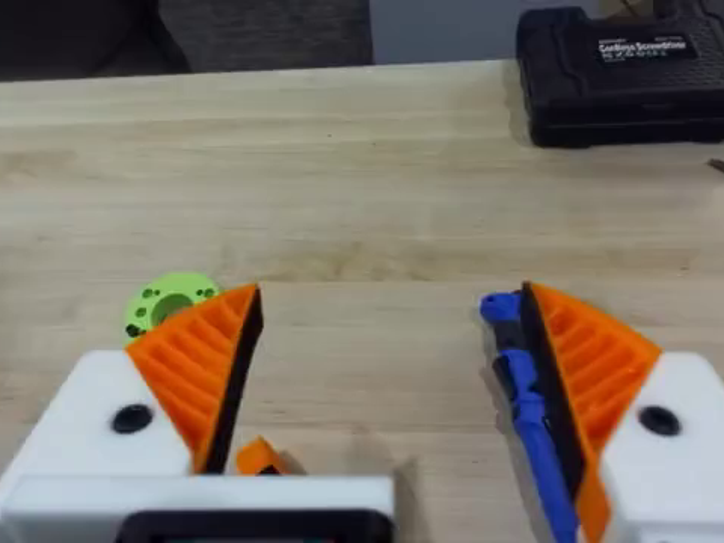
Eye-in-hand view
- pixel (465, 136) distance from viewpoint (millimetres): 591
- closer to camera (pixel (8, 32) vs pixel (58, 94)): pixel (58, 94)
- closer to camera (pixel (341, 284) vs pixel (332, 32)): pixel (341, 284)
